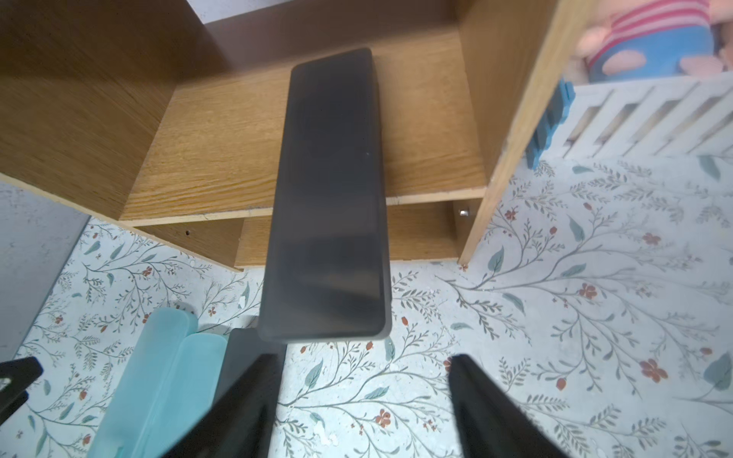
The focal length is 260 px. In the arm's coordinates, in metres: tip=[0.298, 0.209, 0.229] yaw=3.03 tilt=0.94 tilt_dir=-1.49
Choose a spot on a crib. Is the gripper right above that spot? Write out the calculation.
Crib: at (665, 116)
Going straight down, the gripper lands at: (412, 363)
Offset right in the image ≈ 0.280 m
Offset up in the image ≈ 0.216 m
Image right, in the arm's axes = (cos(yaw), sin(yaw)) = (cos(3.03), sin(3.03)) = (-0.994, 0.111)
Image up, in the arm's axes = (-sin(yaw), cos(yaw)) = (-0.111, -0.994)
Move = offset right × image right + offset up × image up = 0.280 × (-0.994, 0.111) + 0.216 × (-0.111, -0.994) = (-0.302, -0.184) m
Target = tip + move = (0.298, 0.209) + (-0.302, -0.184) = (-0.004, 0.025) m
Distance to move = √((-0.302)² + (-0.184)²) = 0.354 m
Lined up (within 0.02 m)? 0.354 ≥ 0.02, so no
